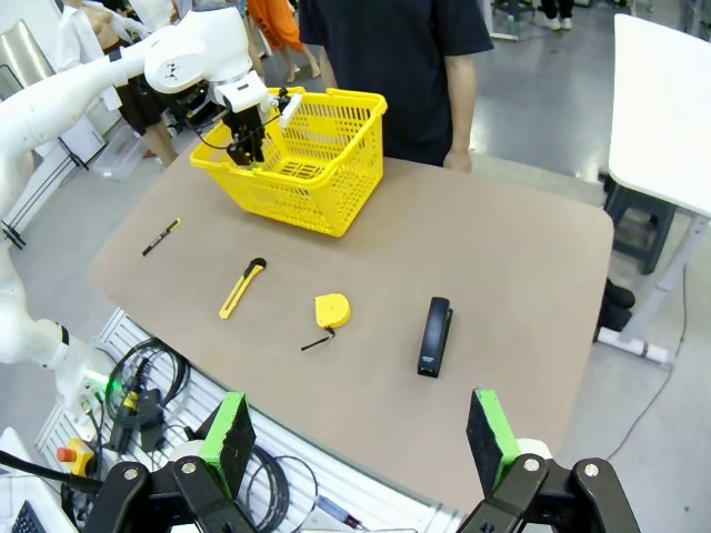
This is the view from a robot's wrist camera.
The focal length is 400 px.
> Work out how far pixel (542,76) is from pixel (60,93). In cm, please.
296 centimetres
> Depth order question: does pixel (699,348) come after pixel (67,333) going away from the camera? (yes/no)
yes
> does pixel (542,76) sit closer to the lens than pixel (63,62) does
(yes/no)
no
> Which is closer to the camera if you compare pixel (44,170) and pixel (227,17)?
pixel (227,17)
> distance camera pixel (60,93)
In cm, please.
43 centimetres
